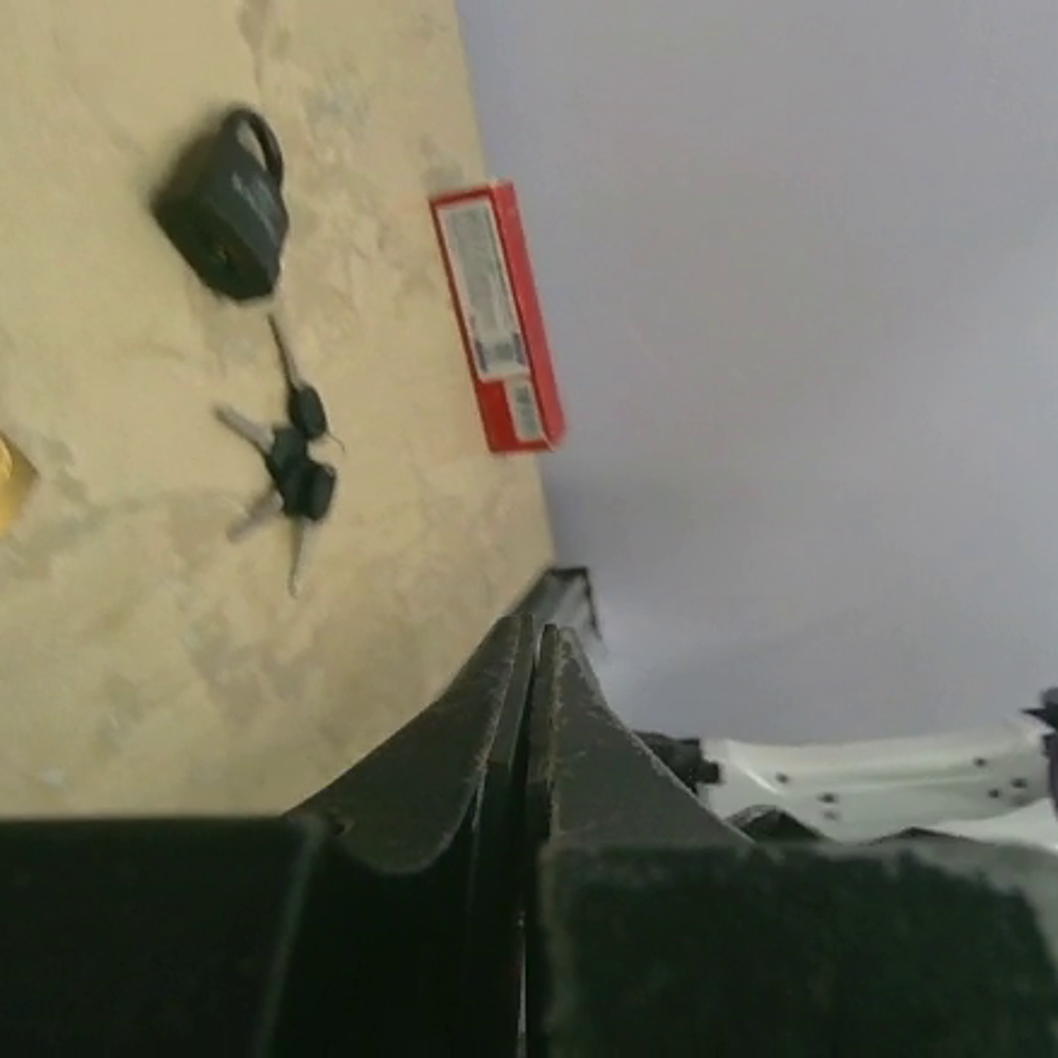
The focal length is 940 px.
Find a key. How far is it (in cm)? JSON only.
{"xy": [302, 406], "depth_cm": 44.5}
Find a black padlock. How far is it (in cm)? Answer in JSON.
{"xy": [222, 215], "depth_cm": 36.5}
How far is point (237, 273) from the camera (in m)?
0.388
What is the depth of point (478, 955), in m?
0.065
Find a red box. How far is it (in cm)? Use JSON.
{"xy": [480, 227], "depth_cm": 62.7}
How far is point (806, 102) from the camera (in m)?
0.719
